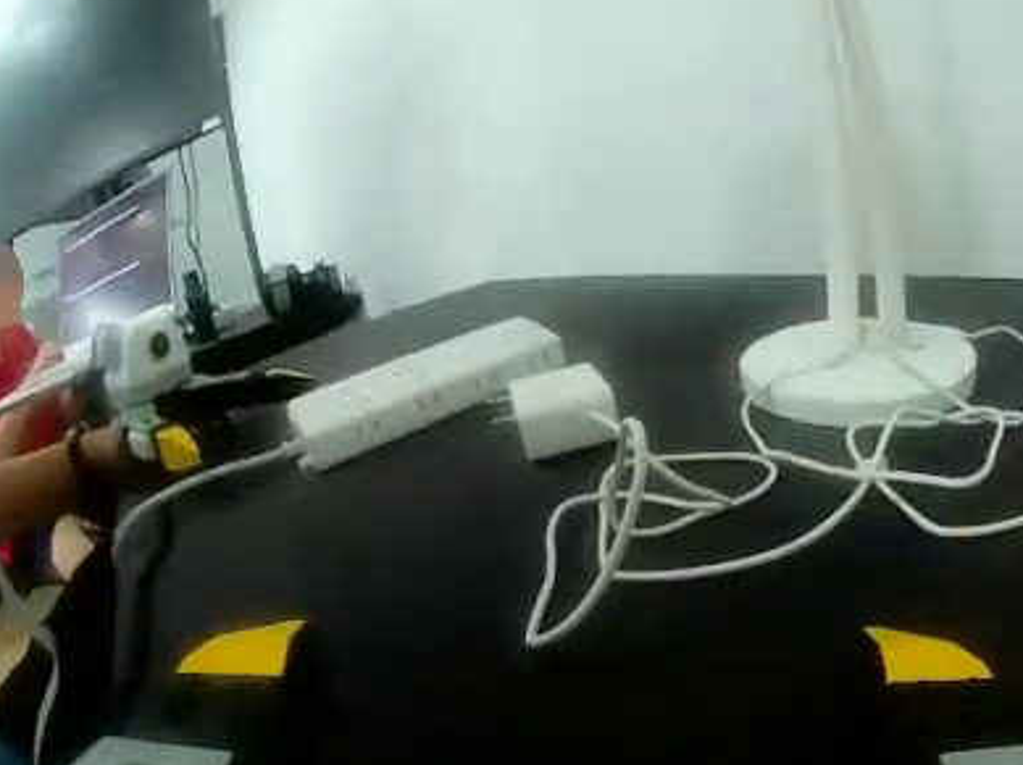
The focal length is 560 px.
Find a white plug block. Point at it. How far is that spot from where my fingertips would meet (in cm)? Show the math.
Where the fingertips would meet: pixel (630, 611), depth ≈ 12.8 cm
White plug block: pixel (561, 406), depth ≈ 28.2 cm
Forward = object depth − fingertip depth = 28.2 − 12.8 = 15.4 cm
Right of the fingertips ≈ -2.3 cm
Down from the fingertips ≈ -4.4 cm
Distance = √(forward² + right² + down²) = √(15.4² + (-2.3)² + (-4.4)²) = 16.2 cm
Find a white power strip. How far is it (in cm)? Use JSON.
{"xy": [366, 411], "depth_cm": 33.4}
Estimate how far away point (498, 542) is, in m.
0.22
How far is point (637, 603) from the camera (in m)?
0.17
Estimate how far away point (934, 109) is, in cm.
42.8
